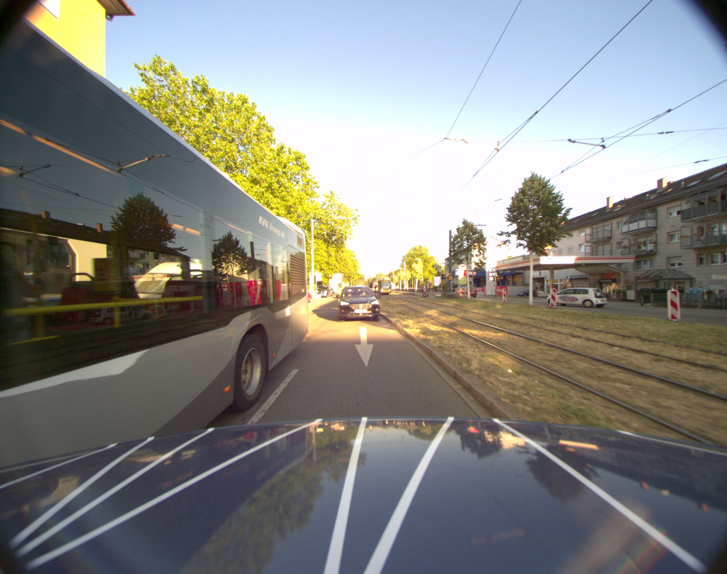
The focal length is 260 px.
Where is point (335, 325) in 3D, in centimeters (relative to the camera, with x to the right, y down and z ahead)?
(-133, 158, 1133)

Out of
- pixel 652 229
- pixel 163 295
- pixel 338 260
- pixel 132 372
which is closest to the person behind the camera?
pixel 132 372

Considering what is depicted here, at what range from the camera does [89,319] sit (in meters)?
3.14

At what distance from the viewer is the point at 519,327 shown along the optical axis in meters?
10.2

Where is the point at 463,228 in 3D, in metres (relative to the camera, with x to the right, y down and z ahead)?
(9.82, -6.12, 25.55)

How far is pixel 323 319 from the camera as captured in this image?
13.7m

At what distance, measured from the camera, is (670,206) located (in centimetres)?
2970

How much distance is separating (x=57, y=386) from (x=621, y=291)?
50062mm

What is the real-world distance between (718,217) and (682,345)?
32.8 meters

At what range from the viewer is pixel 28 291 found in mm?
2362

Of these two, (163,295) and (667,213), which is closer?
(163,295)

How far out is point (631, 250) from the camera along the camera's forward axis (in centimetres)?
3423

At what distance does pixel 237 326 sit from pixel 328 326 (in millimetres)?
8079

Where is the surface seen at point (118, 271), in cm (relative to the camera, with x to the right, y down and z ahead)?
(-390, -29, 404)

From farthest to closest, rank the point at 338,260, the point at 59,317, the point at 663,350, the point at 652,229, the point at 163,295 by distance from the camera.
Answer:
the point at 338,260, the point at 652,229, the point at 663,350, the point at 163,295, the point at 59,317

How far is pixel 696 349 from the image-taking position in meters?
6.59

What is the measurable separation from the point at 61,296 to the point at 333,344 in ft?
18.0

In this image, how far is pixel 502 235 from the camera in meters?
16.3

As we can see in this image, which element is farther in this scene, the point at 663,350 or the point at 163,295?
the point at 663,350

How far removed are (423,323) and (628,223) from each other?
133 feet

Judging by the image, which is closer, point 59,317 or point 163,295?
point 59,317

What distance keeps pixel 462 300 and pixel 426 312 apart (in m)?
11.6

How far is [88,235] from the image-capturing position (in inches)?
132
